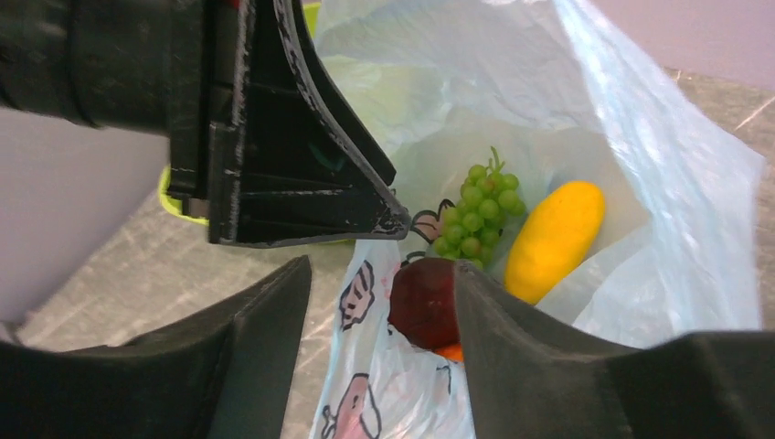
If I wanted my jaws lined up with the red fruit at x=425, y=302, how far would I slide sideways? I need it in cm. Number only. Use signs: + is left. -2.9
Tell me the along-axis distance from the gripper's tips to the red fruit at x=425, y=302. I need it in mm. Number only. 68
